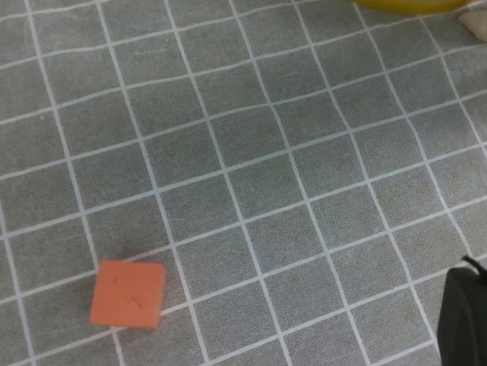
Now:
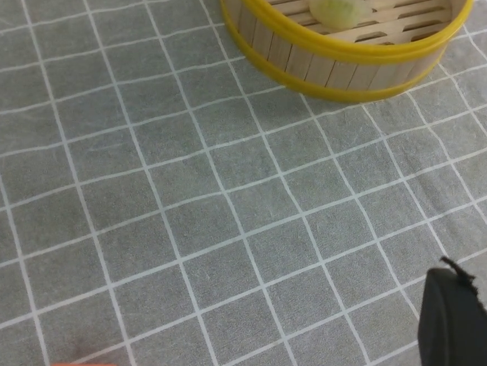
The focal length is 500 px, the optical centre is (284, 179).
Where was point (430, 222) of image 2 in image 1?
[484, 146]
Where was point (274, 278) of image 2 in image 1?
[318, 194]
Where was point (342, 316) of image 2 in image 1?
[386, 235]
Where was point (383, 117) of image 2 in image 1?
[443, 32]
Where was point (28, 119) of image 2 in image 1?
[72, 19]
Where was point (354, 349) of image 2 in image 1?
[396, 266]
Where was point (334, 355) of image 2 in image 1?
[375, 271]
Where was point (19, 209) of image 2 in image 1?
[65, 110]
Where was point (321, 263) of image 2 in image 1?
[367, 182]
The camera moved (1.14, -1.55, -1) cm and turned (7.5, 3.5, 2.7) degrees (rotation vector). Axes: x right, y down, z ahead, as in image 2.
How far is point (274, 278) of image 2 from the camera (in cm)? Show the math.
Same point in image 1: (318, 194)
Lens distortion: small
Without the rotation = (318, 194) rotated by (-7.5, -3.5, -2.7) degrees = (290, 259)
Parallax in y = 259 - 278 = -19 px
Pixels from centre = 259 - 179 = 80 px
Depth = (focal length * move down - pixels from centre * move ahead) / parallax = (500 * (-1.55) - 80 * (-1)) / (-19) = (-775 - (-80)) / (-19) = -695 / (-19) = 36.6 cm
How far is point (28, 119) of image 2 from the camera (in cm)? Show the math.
Same point in image 1: (72, 19)
Lens distortion: small
Without the rotation = (72, 19) rotated by (-7.5, -3.5, -2.7) degrees = (37, 96)
Parallax in y = 96 - 119 = -23 px
Pixels from centre = 96 - 179 = -83 px
Depth = (focal length * move down - pixels from centre * move ahead) / parallax = (500 * (-1.55) - (-83) * (-1)) / (-23) = (-775 - 83) / (-23) = -858 / (-23) = 37.3 cm
